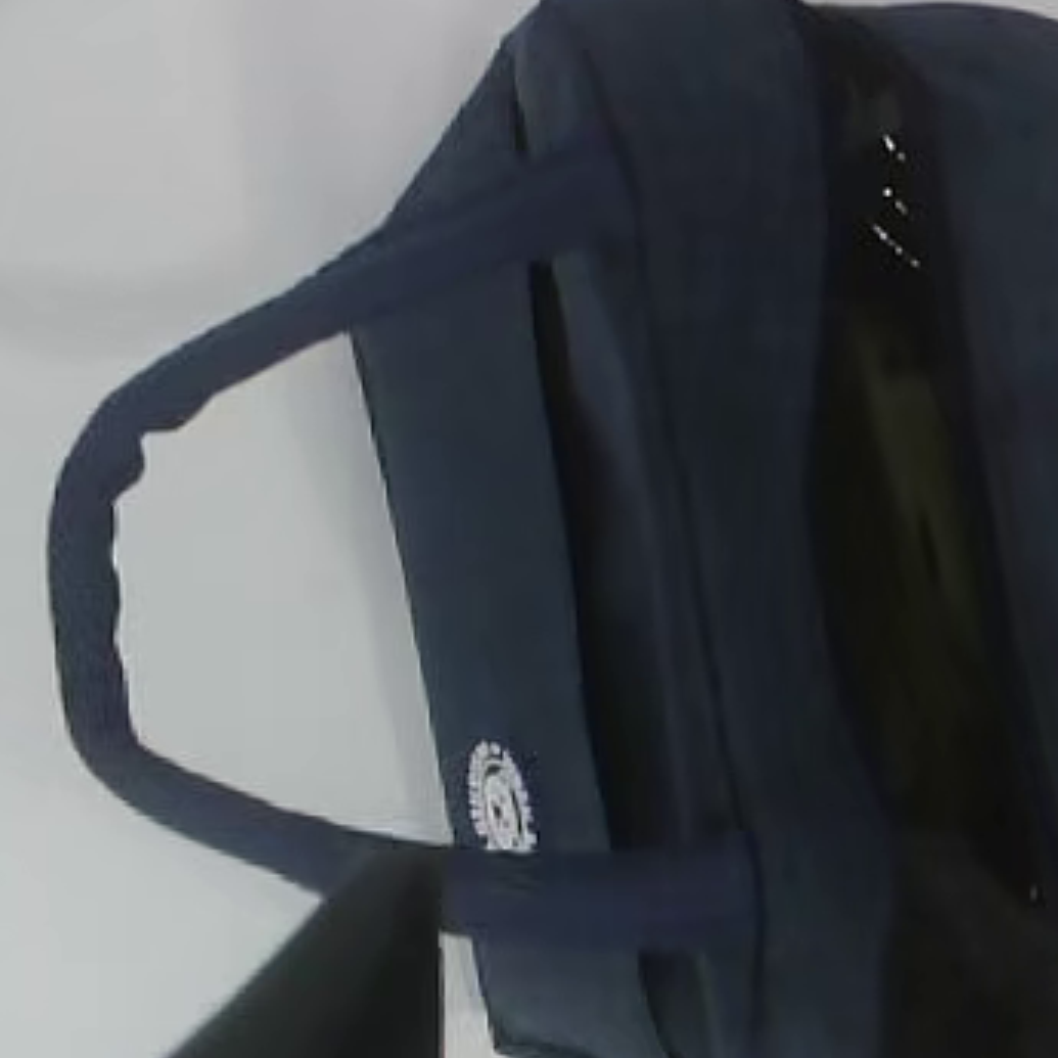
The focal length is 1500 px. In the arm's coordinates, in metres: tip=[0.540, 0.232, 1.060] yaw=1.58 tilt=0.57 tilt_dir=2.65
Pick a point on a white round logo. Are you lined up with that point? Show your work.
White round logo: pixel (498, 795)
Where the gripper would land: (321, 814)
Error right in the image: about 0.033 m
Error up in the image: about 0.008 m
Image right, in the arm's axes = (cos(yaw), sin(yaw)) = (cos(1.58), sin(1.58)) = (-0.009, 1.000)
Image up, in the arm's axes = (-sin(yaw), cos(yaw)) = (-1.000, -0.009)
Move = error right * image right + error up * image up = 0.033 * (-0.009, 1.000) + 0.008 * (-1.000, -0.009) = (-0.008, 0.033) m
New position = tip + move = (0.540, 0.232) + (-0.008, 0.033) = (0.532, 0.265) m
Length of the move = sqrt((-0.008)^2 + 0.033^2) = 0.034 m
Lined up (within 0.02 m)? 0.034 >= 0.02, so no
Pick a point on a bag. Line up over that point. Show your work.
Bag: pixel (777, 320)
Where the gripper would land: (321, 814)
Error right in the image: about 0.056 m
Error up in the image: about 0.091 m
Image right, in the arm's axes = (cos(yaw), sin(yaw)) = (cos(1.58), sin(1.58)) = (-0.009, 1.000)
Image up, in the arm's axes = (-sin(yaw), cos(yaw)) = (-1.000, -0.009)
Move = error right * image right + error up * image up = 0.056 * (-0.009, 1.000) + 0.091 * (-1.000, -0.009) = (-0.092, 0.055) m
New position = tip + move = (0.540, 0.232) + (-0.092, 0.055) = (0.448, 0.287) m
Length of the move = sqrt((-0.092)^2 + 0.055^2) = 0.107 m
Lined up before moving (within 0.02 m)? 0.107 >= 0.02, so no
